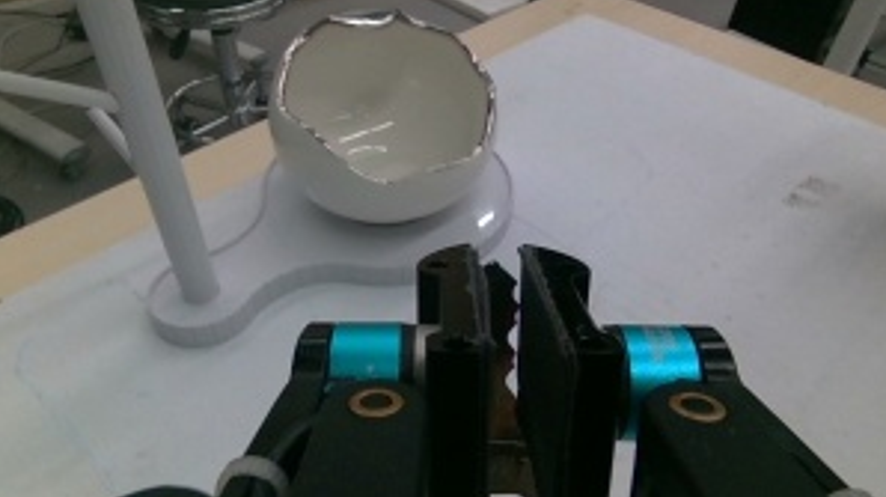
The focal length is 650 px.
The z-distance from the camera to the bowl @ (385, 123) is 429 millimeters.
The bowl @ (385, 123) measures 127 millimeters across.
